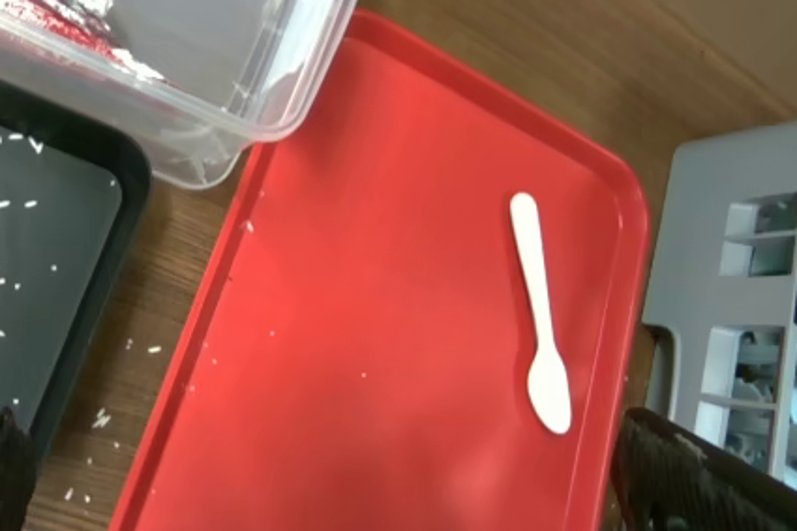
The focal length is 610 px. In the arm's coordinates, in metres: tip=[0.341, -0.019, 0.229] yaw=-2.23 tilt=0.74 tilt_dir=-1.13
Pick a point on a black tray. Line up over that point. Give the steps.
Black tray: pixel (90, 184)
Going straight down, the gripper lands at: (140, 369)
Offset right in the picture ~ -0.032 m
Offset up in the picture ~ 0.094 m
Picture right, in the arm's axes = (cos(yaw), sin(yaw)) = (cos(-2.23), sin(-2.23)) = (-0.612, -0.790)
Picture up, in the arm's axes = (-sin(yaw), cos(yaw)) = (0.790, -0.612)
Move = offset right * picture right + offset up * picture up = -0.032 * (-0.612, -0.790) + 0.094 * (0.790, -0.612) = (0.094, -0.032) m
New position = tip + move = (0.341, -0.019) + (0.094, -0.032) = (0.435, -0.051) m
Distance to move = sqrt(0.094**2 + (-0.032)**2) = 0.099 m
Lined up before moving (within 0.02 m)? 0.099 >= 0.02, so no
